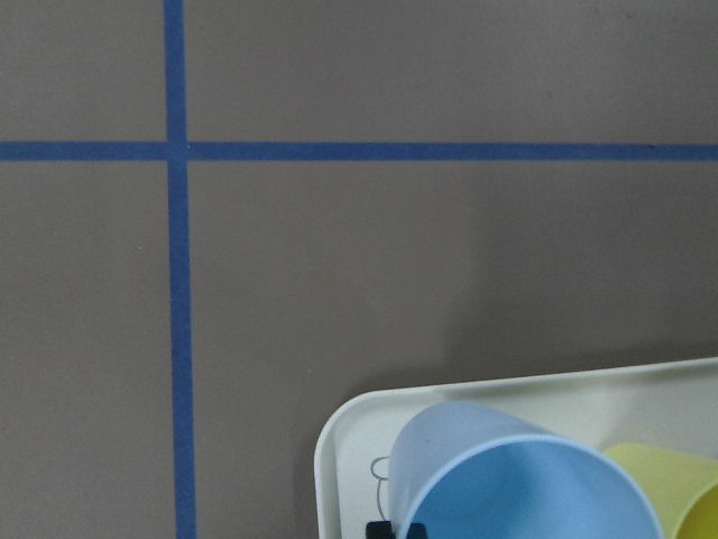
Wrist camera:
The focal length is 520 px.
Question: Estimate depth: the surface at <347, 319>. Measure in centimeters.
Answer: 29.0 centimeters.

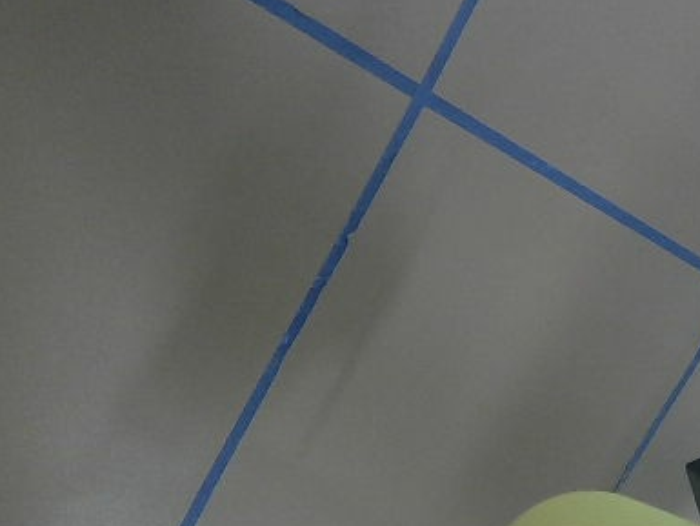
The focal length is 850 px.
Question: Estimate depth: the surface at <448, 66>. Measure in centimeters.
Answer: 54.5 centimeters.

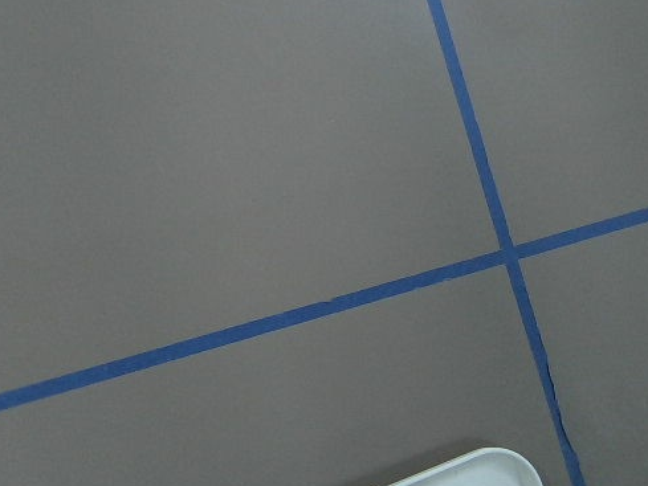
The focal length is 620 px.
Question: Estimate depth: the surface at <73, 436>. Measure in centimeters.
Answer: 38.0 centimeters.

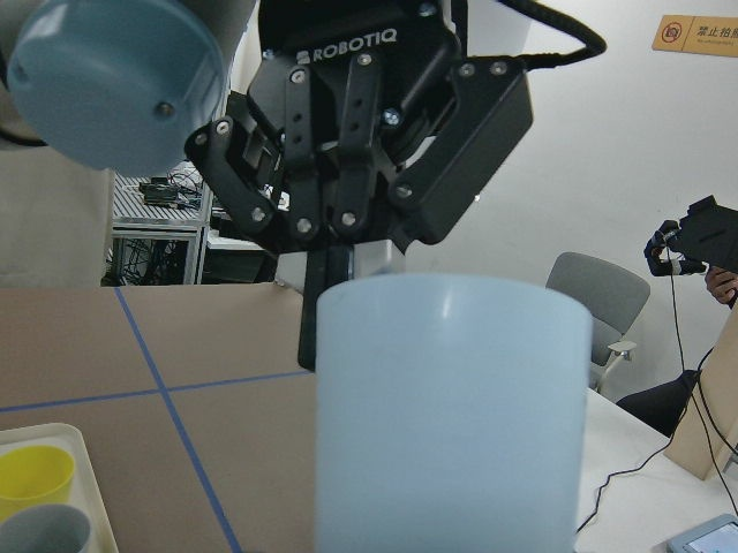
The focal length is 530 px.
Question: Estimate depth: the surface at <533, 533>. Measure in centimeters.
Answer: 10.8 centimeters.

